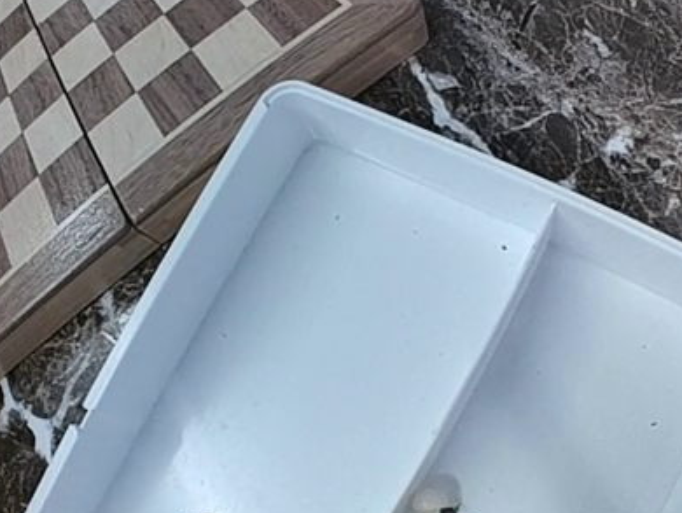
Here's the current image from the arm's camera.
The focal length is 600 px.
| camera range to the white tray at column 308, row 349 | 8 in |
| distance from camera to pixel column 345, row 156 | 9 in |
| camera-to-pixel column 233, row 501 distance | 8 in |
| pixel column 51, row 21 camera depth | 11 in |
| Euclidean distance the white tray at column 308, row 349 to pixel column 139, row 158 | 4 in |
